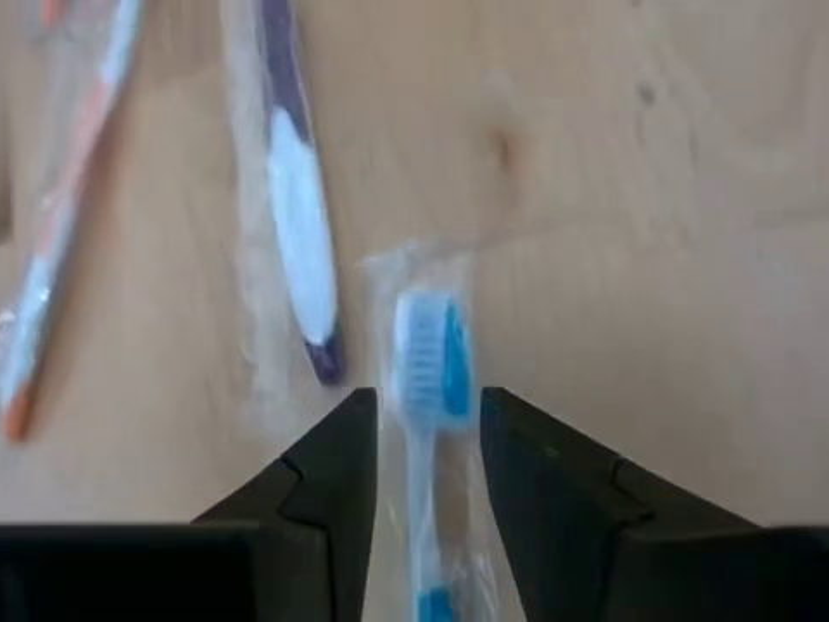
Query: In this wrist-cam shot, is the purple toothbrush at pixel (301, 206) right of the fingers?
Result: No.
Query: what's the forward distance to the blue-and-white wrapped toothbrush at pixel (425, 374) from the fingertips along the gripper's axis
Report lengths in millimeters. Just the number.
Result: 14
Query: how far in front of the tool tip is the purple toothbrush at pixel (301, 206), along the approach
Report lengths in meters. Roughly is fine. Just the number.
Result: 0.05
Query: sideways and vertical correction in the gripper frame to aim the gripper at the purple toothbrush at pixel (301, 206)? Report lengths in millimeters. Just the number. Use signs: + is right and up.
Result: [-29, 31]
